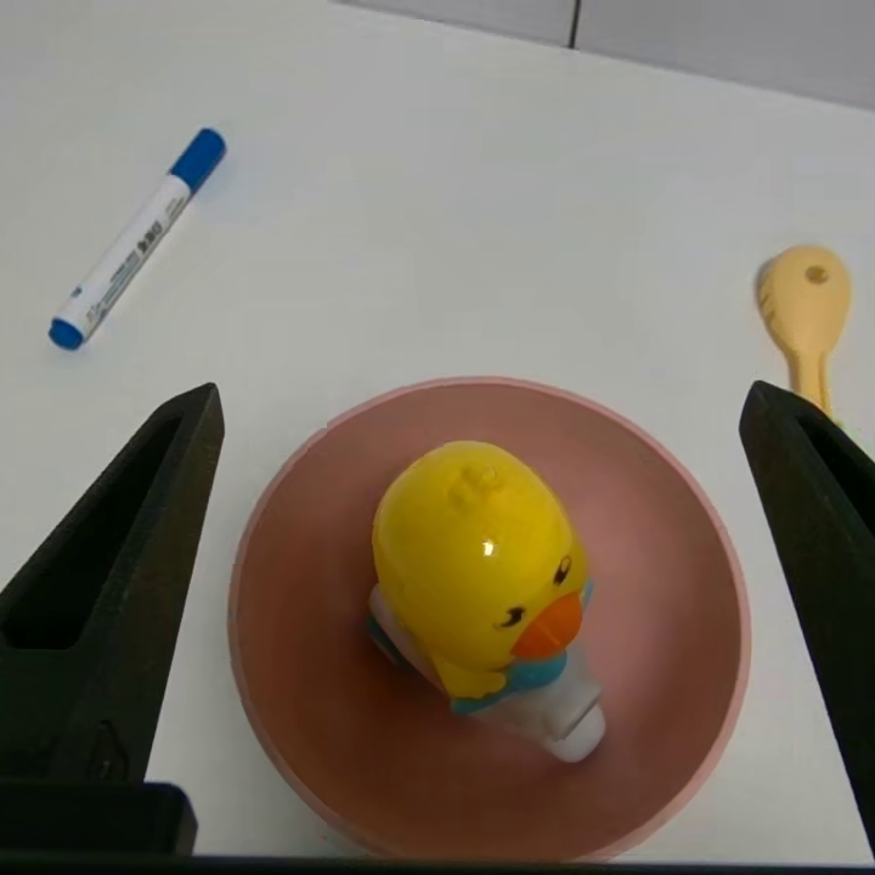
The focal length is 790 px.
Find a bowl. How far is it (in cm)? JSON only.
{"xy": [423, 782], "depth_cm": 24.2}
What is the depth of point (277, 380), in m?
0.37
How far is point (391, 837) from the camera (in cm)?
20.9
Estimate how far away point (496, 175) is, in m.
0.44
